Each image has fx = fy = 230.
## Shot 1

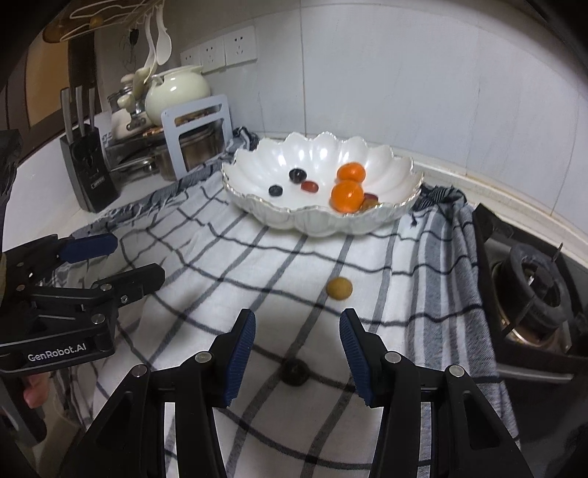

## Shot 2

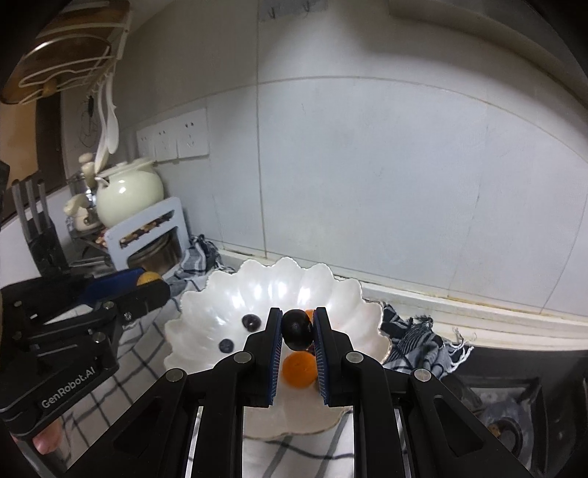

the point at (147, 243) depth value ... 35.3 cm
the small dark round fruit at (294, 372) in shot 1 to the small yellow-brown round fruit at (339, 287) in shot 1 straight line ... 8.5 cm
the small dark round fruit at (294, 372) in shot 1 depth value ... 14.9 cm
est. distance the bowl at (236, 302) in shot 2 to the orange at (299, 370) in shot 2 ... 16.1 cm
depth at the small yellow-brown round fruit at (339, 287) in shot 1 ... 20.1 cm
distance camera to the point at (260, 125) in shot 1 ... 47.0 cm
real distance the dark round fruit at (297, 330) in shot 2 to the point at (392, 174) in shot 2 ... 25.3 cm
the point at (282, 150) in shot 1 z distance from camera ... 38.7 cm
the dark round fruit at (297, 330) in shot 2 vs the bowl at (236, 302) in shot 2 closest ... the dark round fruit
